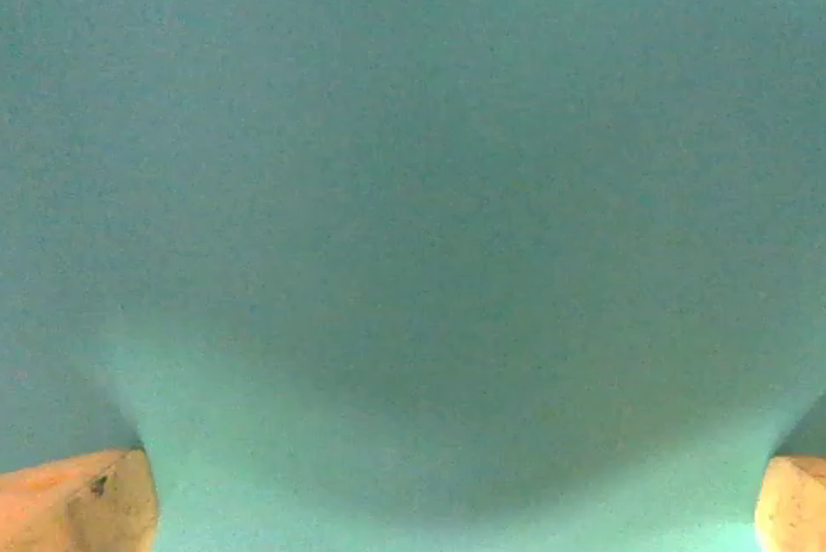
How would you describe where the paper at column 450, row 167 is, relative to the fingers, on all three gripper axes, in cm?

left by 0.1 cm, up by 4.3 cm, back by 0.1 cm

